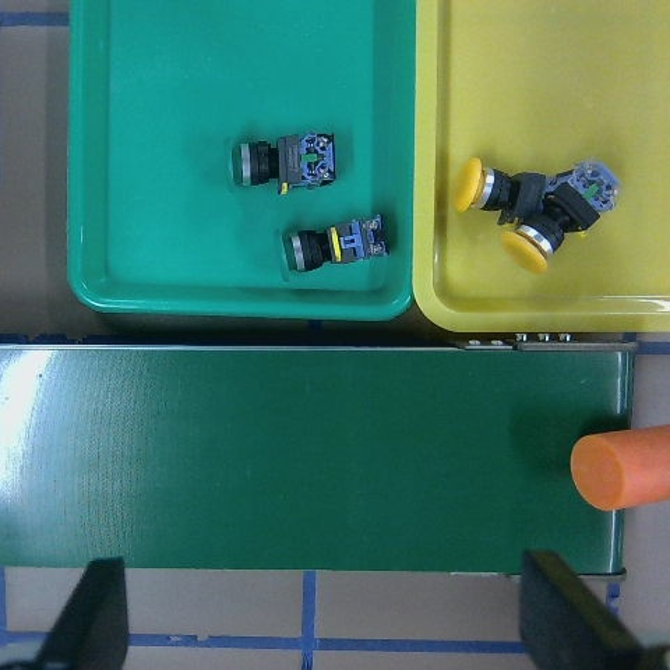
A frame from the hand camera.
how much left or right till im lined up with the orange cylinder
In cm, please. right 20.6
What is the distance between the camera and the orange cylinder in cm? Just the number. 40.2
